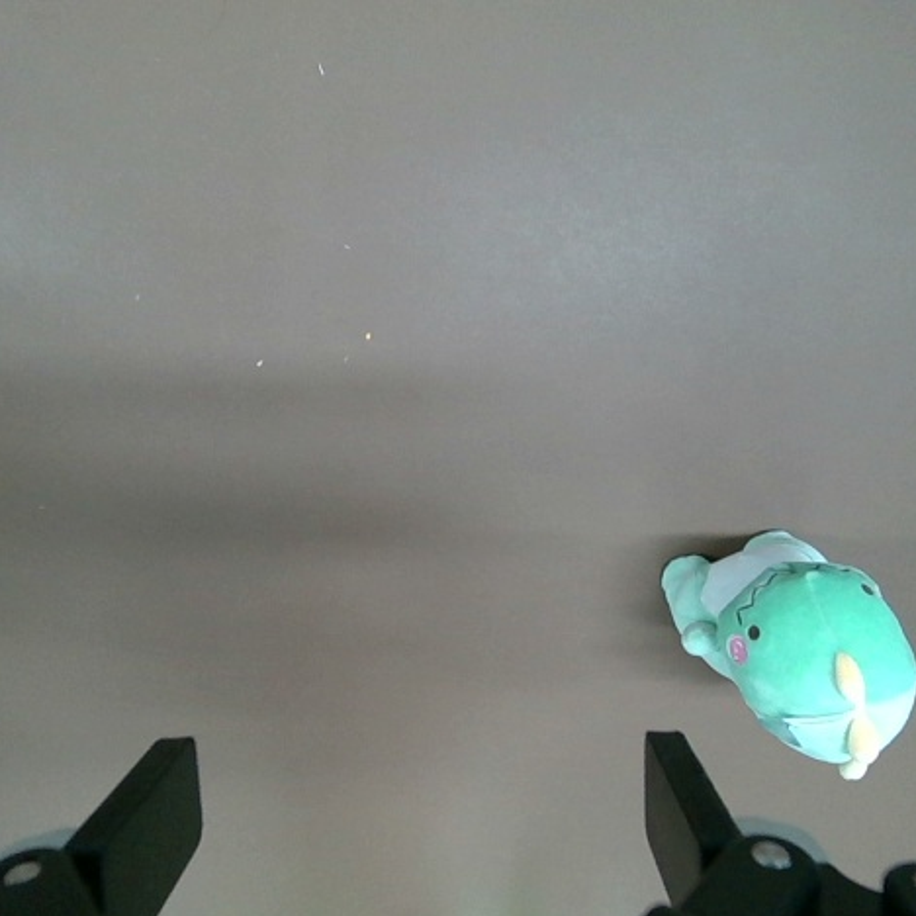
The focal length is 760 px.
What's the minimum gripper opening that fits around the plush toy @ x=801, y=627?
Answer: 9.7 centimeters
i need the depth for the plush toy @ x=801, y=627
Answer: 41.2 centimeters
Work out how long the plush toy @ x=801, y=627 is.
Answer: 15.2 centimeters
